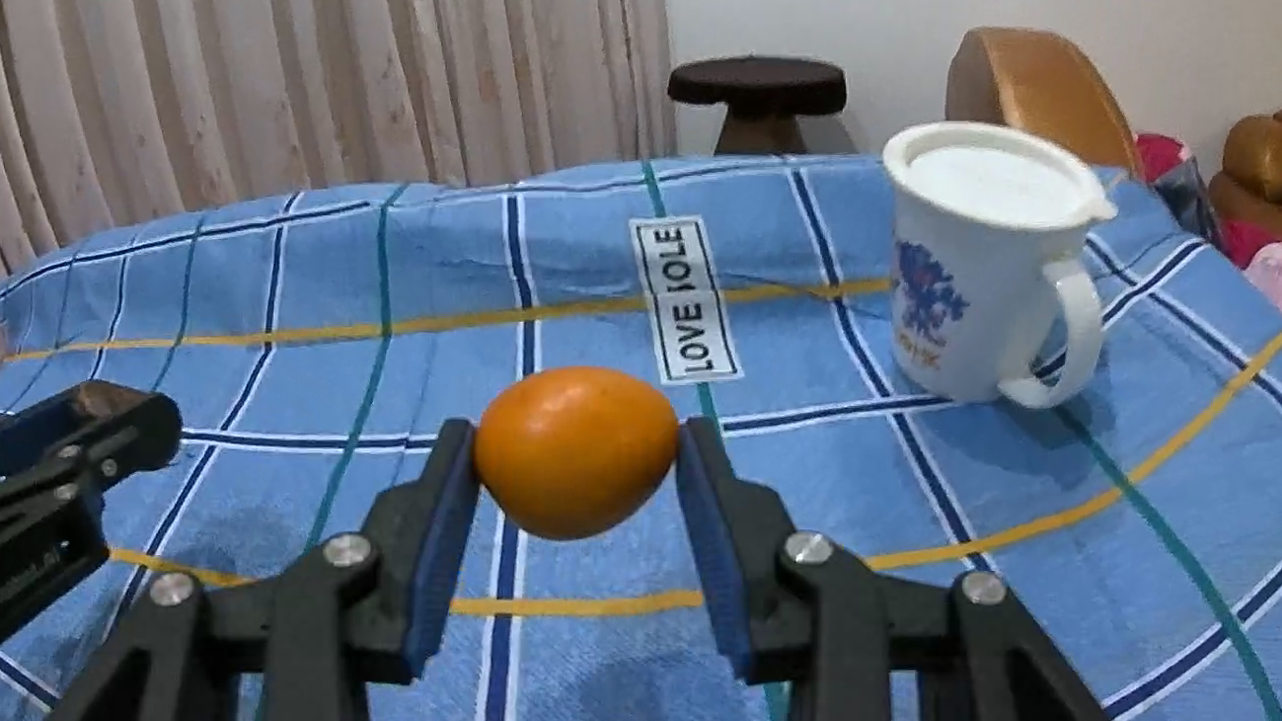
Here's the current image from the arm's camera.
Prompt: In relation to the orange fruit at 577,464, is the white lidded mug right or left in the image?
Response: right

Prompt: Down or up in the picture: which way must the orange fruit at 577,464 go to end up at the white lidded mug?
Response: up

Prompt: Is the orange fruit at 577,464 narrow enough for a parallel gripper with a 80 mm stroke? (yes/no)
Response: yes

